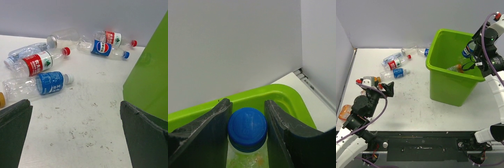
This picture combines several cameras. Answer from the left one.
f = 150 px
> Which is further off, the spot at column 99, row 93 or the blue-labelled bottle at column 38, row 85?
spot at column 99, row 93
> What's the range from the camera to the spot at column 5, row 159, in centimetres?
9.7
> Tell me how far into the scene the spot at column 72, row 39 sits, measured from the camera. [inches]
24.8
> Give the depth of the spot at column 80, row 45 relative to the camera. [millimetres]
664
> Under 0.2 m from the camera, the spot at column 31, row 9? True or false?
False
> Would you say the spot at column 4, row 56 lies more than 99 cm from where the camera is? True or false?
False
